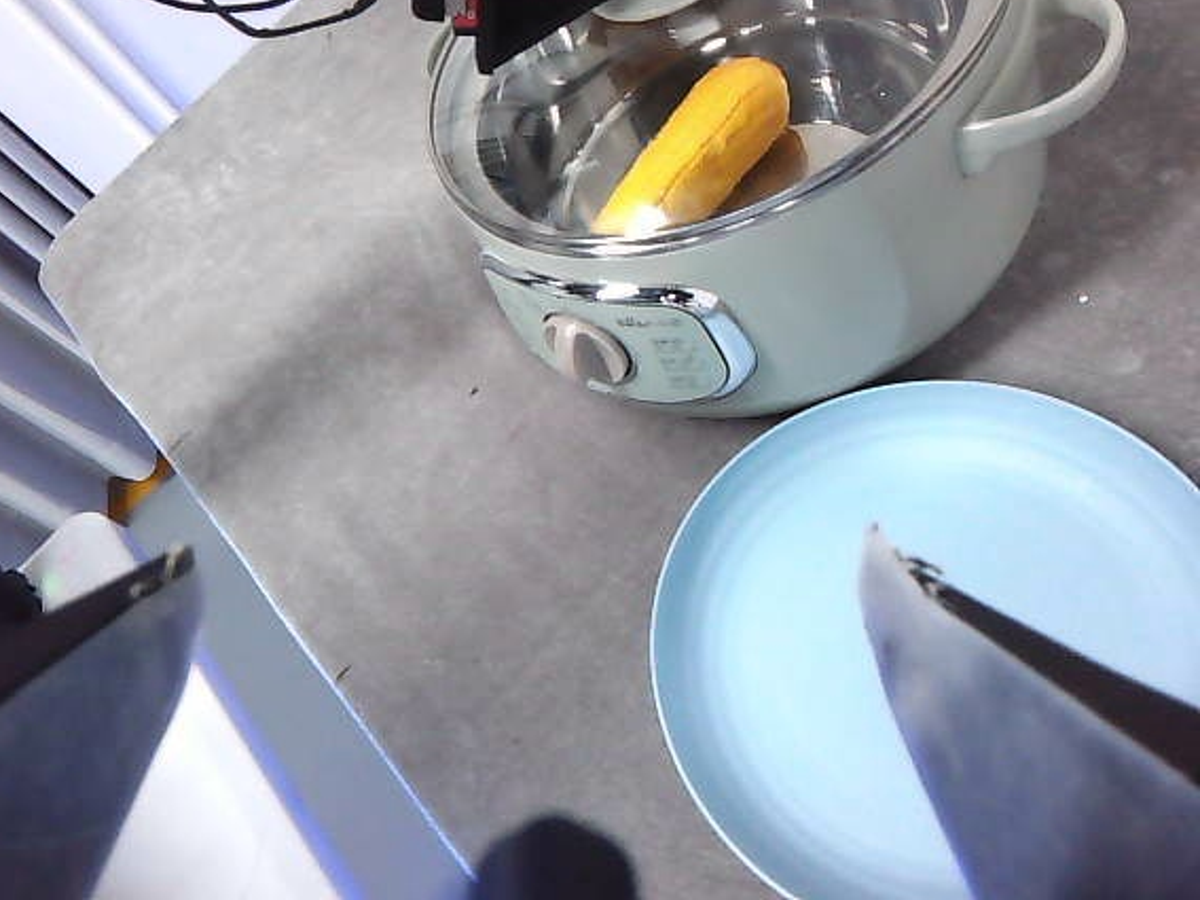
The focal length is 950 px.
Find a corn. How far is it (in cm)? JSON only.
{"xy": [705, 147], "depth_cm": 42.2}
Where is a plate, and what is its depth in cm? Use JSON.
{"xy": [809, 604], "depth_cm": 37.4}
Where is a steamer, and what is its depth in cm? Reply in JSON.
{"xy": [881, 284], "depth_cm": 35.1}
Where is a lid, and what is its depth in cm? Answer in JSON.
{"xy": [860, 9], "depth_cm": 45.0}
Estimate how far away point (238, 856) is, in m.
0.44
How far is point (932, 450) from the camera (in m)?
0.38
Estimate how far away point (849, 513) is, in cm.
38.6
